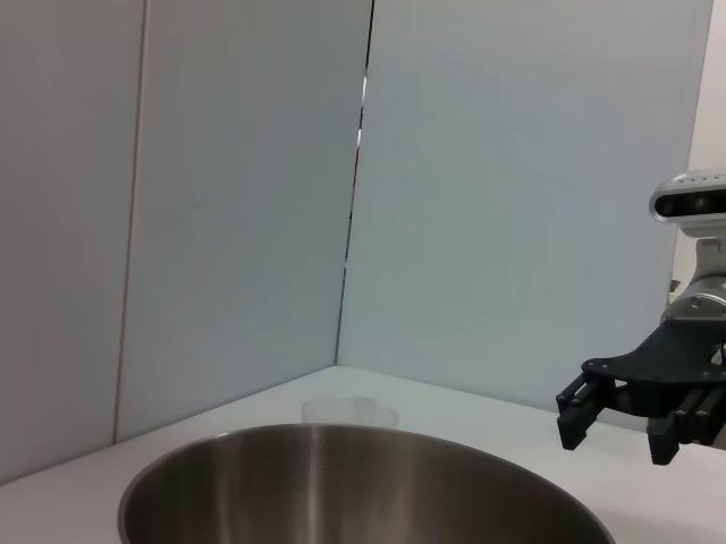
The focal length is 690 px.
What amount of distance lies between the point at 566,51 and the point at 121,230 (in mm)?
540

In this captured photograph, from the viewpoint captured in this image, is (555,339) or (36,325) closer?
(36,325)

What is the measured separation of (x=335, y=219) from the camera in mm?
892

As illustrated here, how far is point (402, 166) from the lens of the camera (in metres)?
0.897

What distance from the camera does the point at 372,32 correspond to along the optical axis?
0.904 metres

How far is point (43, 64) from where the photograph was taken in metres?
0.479

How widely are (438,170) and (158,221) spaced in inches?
15.70

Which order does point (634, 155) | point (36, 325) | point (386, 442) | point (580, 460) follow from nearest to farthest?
point (386, 442) < point (36, 325) < point (580, 460) < point (634, 155)

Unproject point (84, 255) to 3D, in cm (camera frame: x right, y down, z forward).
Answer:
(-20.8, -1.5, 53.5)

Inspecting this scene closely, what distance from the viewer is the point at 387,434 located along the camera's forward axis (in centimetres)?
41.7

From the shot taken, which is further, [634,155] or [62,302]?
[634,155]

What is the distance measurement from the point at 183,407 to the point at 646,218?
0.535 m

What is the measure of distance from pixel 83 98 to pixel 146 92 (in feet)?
0.217

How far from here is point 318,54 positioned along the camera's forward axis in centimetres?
79.7

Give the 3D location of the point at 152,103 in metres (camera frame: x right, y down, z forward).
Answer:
(-0.168, -0.142, 0.577)

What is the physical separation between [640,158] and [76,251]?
1.946ft

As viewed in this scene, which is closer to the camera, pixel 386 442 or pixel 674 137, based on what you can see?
pixel 386 442

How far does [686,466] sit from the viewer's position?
0.687m

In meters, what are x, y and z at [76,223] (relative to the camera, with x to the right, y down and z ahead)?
(-0.210, -0.039, 0.524)

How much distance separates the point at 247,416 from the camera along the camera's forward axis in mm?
696

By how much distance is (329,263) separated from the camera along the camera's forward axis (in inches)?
35.32

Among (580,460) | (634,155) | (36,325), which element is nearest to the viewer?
(36,325)

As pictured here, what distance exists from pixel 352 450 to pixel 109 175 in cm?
29.6
